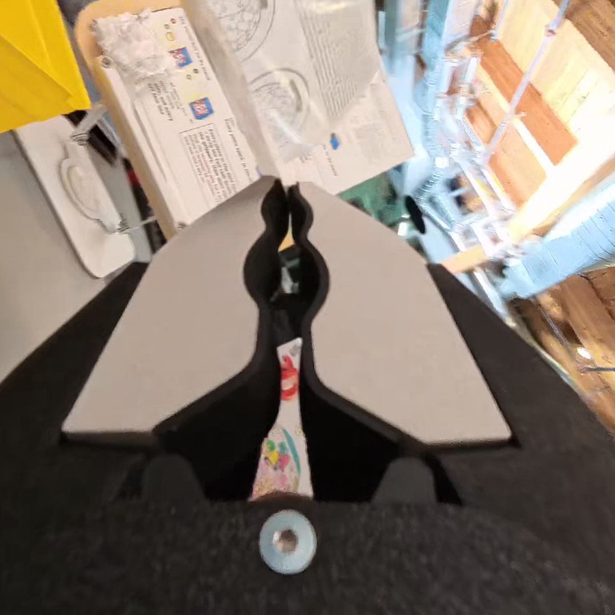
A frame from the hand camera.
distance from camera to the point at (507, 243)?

4700 mm.

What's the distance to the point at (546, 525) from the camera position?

61 mm.

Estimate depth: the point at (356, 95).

235 mm.

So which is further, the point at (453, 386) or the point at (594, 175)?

The point at (594, 175).

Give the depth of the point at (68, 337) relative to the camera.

78 mm.

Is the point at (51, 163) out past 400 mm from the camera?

Yes.

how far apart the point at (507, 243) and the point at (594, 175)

1538 mm.

